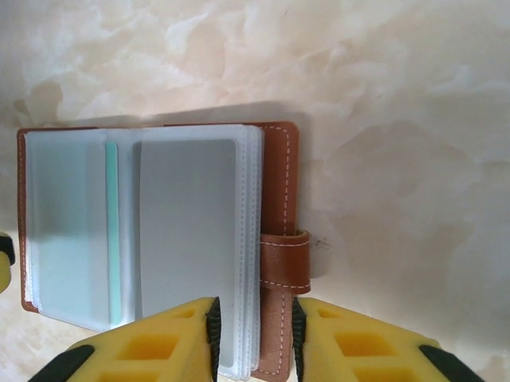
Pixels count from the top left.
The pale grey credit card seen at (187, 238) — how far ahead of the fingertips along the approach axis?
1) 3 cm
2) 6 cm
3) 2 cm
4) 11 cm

1)

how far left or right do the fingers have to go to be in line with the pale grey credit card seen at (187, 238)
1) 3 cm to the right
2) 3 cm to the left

2)

